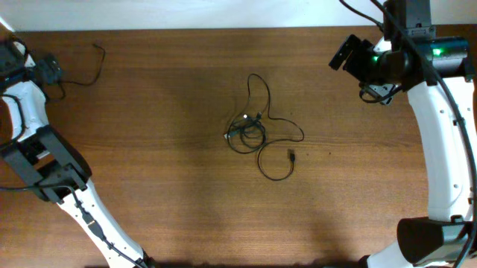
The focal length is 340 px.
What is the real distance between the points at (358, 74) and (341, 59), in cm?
4.5
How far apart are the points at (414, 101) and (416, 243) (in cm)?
19.3
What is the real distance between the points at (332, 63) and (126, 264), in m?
0.559
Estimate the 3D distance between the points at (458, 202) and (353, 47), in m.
0.332
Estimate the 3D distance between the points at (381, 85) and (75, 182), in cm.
58.7
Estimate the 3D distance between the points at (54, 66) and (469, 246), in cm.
97.7
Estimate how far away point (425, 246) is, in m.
0.437
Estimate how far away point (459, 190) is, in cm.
41.0
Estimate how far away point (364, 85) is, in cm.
62.4
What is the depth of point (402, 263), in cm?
54.6
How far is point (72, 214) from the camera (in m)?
0.633
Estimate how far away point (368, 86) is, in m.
0.619
